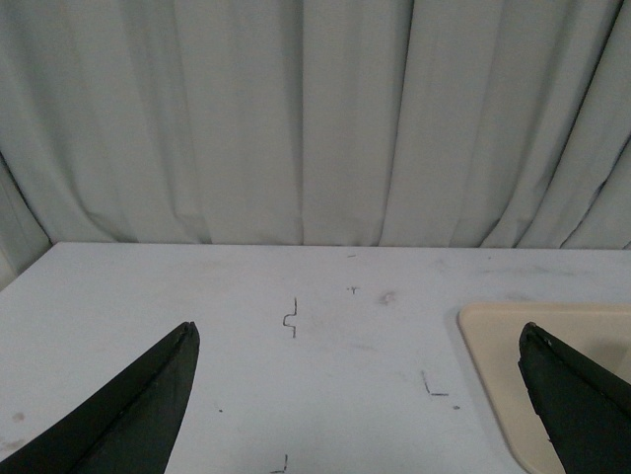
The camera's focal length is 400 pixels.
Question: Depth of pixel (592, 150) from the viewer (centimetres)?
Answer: roughly 50.3 centimetres

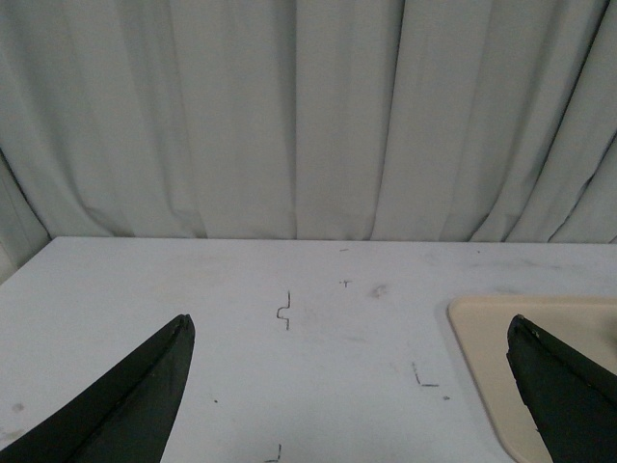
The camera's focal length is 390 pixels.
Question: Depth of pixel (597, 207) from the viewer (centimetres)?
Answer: roughly 56.4 centimetres

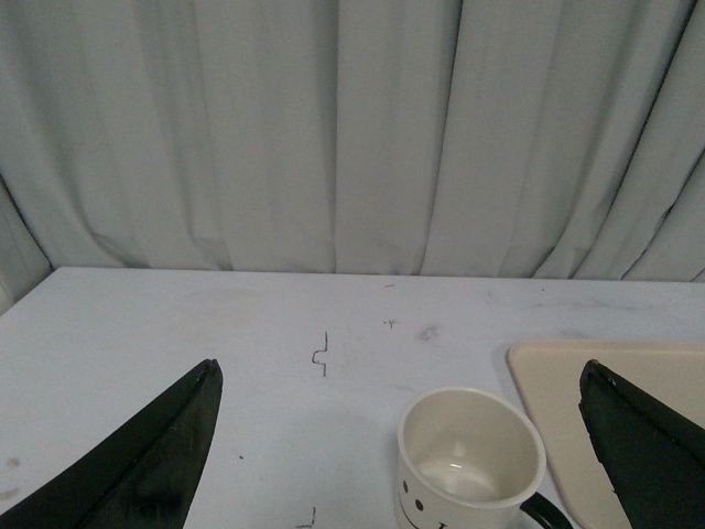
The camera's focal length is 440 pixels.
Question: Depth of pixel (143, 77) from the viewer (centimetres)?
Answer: roughly 45.2 centimetres

